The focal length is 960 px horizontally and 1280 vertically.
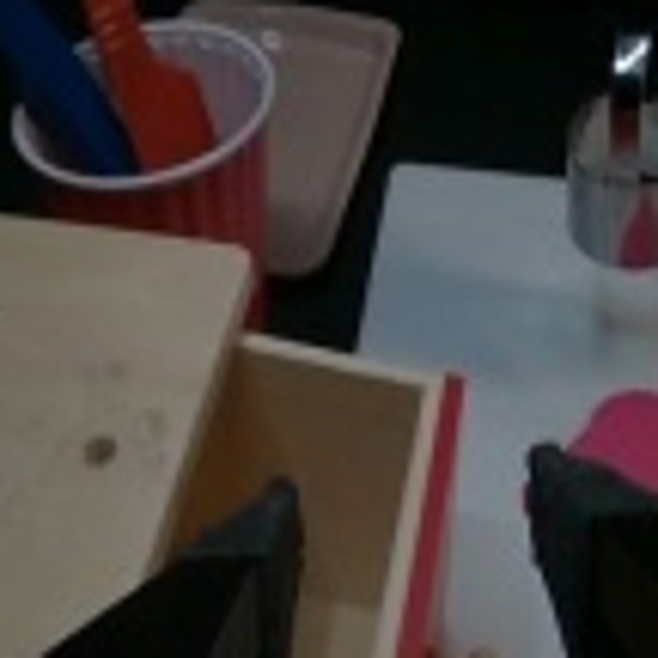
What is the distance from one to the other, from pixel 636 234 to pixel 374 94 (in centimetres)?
17.6

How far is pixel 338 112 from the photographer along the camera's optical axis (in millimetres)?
502

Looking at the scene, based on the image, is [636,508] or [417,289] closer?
[636,508]

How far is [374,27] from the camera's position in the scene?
20.92 inches

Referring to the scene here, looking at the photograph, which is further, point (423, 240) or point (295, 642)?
point (423, 240)

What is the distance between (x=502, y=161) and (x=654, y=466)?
16.6 centimetres

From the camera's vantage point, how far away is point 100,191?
12.88 inches

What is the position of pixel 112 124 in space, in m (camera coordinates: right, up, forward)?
(-0.078, 0.056, 0.355)

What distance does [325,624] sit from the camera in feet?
1.04

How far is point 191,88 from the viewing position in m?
0.37

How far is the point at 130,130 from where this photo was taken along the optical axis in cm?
36.1

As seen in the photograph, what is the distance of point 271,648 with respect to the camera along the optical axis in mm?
123

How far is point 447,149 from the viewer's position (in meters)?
0.48

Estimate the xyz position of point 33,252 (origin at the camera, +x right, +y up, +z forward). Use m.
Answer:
(-0.093, 0.018, 0.310)

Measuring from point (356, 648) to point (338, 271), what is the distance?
0.505 ft

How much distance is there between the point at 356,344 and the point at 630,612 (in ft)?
0.97

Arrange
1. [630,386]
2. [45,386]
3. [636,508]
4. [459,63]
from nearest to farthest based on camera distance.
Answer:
[636,508] < [45,386] < [630,386] < [459,63]

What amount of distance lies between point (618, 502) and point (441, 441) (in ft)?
0.45

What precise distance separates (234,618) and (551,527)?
0.170 feet

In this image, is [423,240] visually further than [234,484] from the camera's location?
Yes

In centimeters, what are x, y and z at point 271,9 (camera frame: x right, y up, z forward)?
(-3.2, 13.7, 55.2)

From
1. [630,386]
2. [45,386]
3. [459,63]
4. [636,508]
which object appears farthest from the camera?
[459,63]

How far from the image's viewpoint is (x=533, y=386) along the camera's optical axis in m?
0.38
